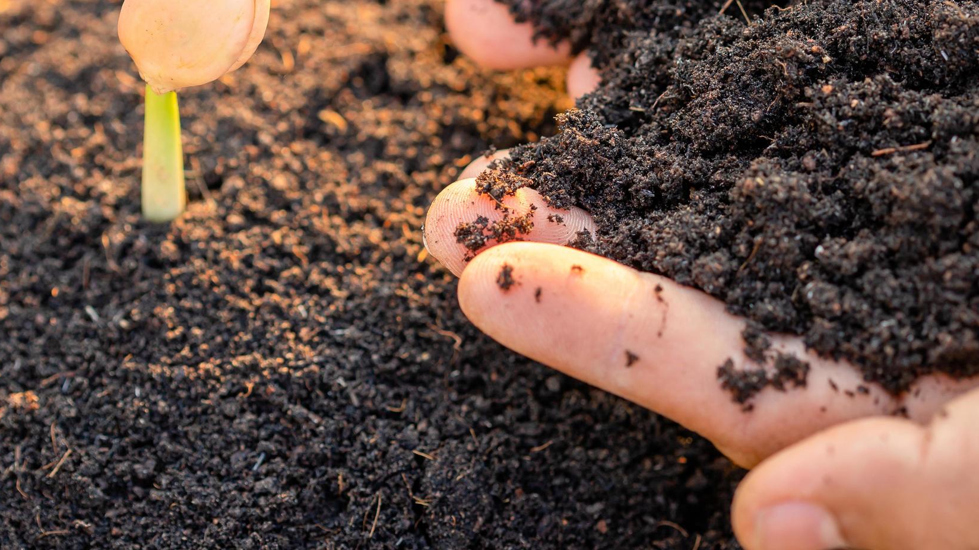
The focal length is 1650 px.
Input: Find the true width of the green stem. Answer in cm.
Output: Approx. 0.6 centimetres
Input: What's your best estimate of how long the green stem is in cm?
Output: Approx. 1.9 centimetres
